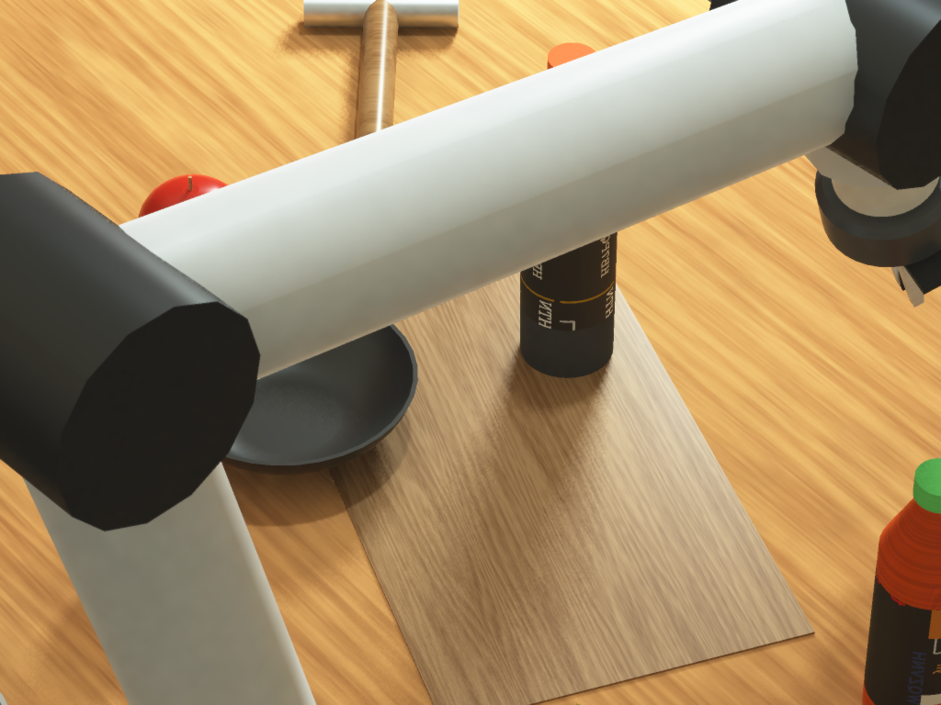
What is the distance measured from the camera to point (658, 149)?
1.610m

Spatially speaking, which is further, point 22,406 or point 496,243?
point 496,243

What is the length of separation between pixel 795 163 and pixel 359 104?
0.989 ft

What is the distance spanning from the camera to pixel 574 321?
7.032ft

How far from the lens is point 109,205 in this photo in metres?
2.308

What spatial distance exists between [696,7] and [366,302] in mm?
1020

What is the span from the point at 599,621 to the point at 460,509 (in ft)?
0.412

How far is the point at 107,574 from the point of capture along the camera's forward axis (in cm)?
150.6

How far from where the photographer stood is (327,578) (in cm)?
204.4

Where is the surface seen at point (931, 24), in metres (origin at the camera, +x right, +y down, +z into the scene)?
(0.227, -0.162, 1.686)

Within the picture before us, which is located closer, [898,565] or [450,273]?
[450,273]

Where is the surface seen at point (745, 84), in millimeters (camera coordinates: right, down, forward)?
(133, -129, 1649)

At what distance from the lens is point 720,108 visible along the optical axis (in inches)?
64.46

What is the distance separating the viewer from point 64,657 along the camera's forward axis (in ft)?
6.551

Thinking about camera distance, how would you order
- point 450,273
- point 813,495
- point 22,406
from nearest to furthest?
point 22,406 < point 450,273 < point 813,495

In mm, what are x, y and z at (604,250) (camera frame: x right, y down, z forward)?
(83, -63, 2116)

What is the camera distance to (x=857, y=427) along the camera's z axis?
2142 mm

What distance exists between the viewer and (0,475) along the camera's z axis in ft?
6.929

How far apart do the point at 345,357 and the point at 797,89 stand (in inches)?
22.45

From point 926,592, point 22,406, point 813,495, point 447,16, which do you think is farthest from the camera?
point 447,16

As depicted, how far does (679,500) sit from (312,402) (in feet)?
0.794

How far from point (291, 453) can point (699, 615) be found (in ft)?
0.921

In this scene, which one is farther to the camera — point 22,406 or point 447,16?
point 447,16
